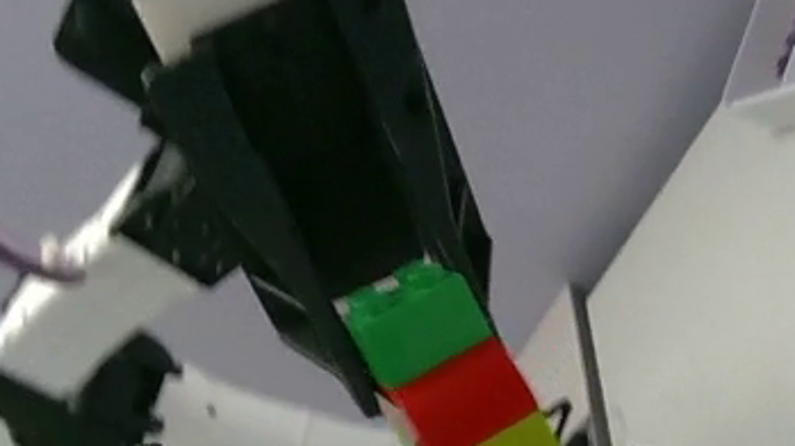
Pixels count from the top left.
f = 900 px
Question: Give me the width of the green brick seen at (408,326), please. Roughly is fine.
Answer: 0.03 metres.

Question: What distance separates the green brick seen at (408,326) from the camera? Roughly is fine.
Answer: 0.23 metres.

